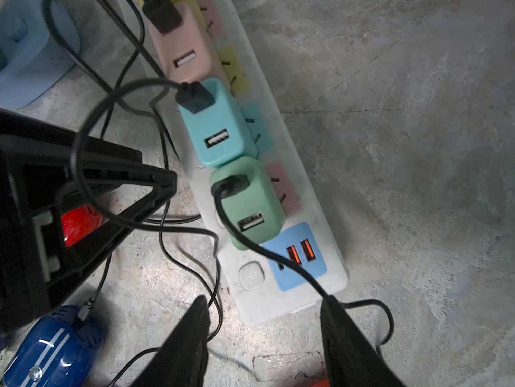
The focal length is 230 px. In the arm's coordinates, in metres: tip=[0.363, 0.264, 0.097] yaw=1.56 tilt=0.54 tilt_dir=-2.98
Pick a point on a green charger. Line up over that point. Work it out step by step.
Green charger: pixel (253, 208)
Spot straight below the gripper: (270, 265)
Offset right in the image ≈ -0.005 m
Offset up in the image ≈ 0.037 m
Image right, in the arm's axes = (cos(yaw), sin(yaw)) = (cos(1.56), sin(1.56)) = (0.011, 1.000)
Image up, in the arm's axes = (-sin(yaw), cos(yaw)) = (-1.000, 0.011)
Move = offset right × image right + offset up × image up = -0.005 × (0.011, 1.000) + 0.037 × (-1.000, 0.011) = (-0.037, -0.005) m
Goal = tip + move = (0.363, 0.264) + (-0.037, -0.005) = (0.326, 0.259) m
Length of the move = √((-0.037)² + (-0.005)²) = 0.037 m
Already lined up (within 0.02 m)? 0.037 ≥ 0.02, so no
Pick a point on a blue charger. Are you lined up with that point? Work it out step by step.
Blue charger: pixel (218, 131)
Spot straight below the gripper: (270, 265)
Offset right in the image ≈ -0.023 m
Offset up in the image ≈ 0.074 m
Image right, in the arm's axes = (cos(yaw), sin(yaw)) = (cos(1.56), sin(1.56)) = (0.011, 1.000)
Image up, in the arm's axes = (-sin(yaw), cos(yaw)) = (-1.000, 0.011)
Move = offset right × image right + offset up × image up = -0.023 × (0.011, 1.000) + 0.074 × (-1.000, 0.011) = (-0.074, -0.022) m
Goal = tip + move = (0.363, 0.264) + (-0.074, -0.022) = (0.289, 0.242) m
Length of the move = √((-0.074)² + (-0.022)²) = 0.077 m
Lined up (within 0.02 m)? 0.077 ≥ 0.02, so no
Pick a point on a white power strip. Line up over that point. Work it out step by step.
White power strip: pixel (262, 302)
Spot straight below the gripper: (270, 265)
Offset right in the image ≈ -0.006 m
Offset up in the image ≈ -0.023 m
Image right, in the arm's axes = (cos(yaw), sin(yaw)) = (cos(1.56), sin(1.56)) = (0.011, 1.000)
Image up, in the arm's axes = (-sin(yaw), cos(yaw)) = (-1.000, 0.011)
Move = offset right × image right + offset up × image up = -0.006 × (0.011, 1.000) + (-0.023) × (-1.000, 0.011) = (0.023, -0.006) m
Goal = tip + move = (0.363, 0.264) + (0.023, -0.006) = (0.386, 0.258) m
Length of the move = √(0.023² + (-0.006)²) = 0.024 m
Already lined up (within 0.02 m)? 0.024 ≥ 0.02, so no
